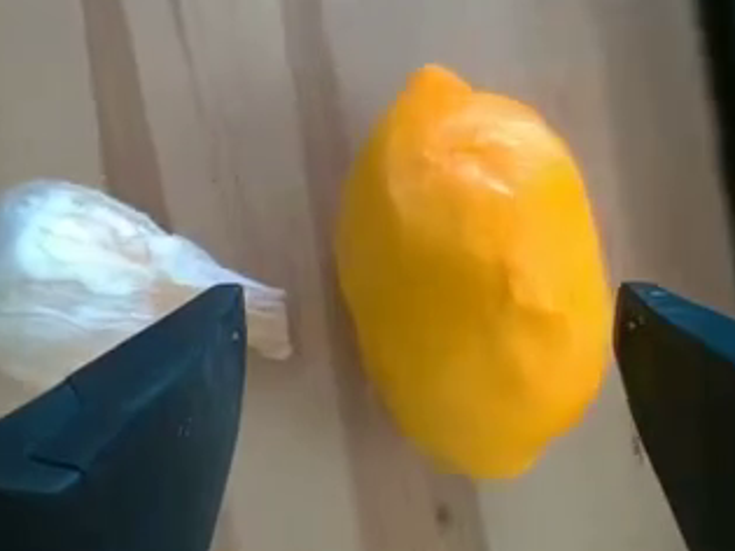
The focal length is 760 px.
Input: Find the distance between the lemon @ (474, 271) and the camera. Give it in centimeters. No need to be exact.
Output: Roughly 12 centimeters from the viewpoint.
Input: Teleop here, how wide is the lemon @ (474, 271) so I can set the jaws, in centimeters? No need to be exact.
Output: The lemon @ (474, 271): about 5 centimeters.
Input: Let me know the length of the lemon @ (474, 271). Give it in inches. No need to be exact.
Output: I'd put the lemon @ (474, 271) at 3 inches.
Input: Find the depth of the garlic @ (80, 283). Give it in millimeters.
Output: Depth: 130 millimeters.
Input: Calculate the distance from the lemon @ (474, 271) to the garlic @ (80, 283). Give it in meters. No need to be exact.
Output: Straight line: 0.07 meters.
